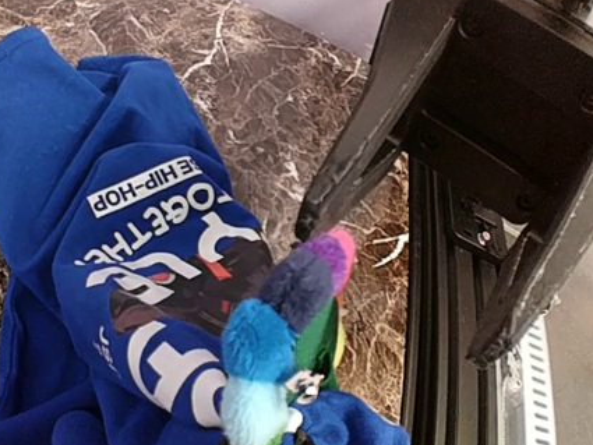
**Question:** distance from camera to pixel (376, 4) in inches? A rough figure will do. Answer in a sentence.
**Answer:** The distance from the camera to pixel (376, 4) is 22 in.

**Question:** Where along the depth axis is pixel (362, 50), counting from the camera in inches? A rough figure will do. Answer in a sentence.
**Answer:** From the viewpoint of this photo, pixel (362, 50) is 24 in away.

**Question:** Please identify which of pixel (547, 116) and pixel (445, 145) is nearest the camera. Answer in a sentence.
**Answer:** Between pixel (547, 116) and pixel (445, 145), the one closer to the camera is pixel (547, 116).

